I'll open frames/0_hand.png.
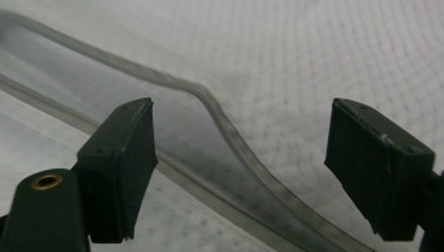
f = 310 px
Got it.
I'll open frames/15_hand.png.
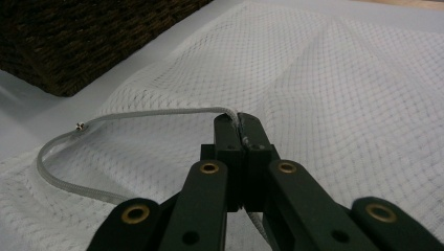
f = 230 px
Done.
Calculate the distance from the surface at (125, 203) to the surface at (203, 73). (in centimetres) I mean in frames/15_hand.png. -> Straight line: 19.2 cm.
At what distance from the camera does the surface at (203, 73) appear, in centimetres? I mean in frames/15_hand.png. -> Looks like 23.7 cm.
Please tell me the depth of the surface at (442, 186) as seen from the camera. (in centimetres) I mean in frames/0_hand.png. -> 6.6 cm.
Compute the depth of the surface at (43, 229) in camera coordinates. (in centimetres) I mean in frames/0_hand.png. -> It's 5.6 cm away.
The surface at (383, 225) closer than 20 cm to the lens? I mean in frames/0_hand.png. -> yep
